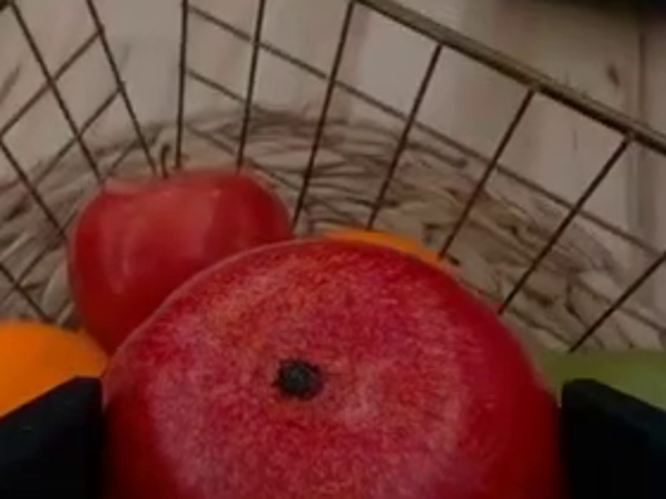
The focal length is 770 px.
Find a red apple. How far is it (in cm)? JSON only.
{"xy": [324, 476], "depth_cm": 8.8}
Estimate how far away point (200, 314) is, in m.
0.106
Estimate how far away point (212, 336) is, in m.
0.102
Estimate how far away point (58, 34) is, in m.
0.377
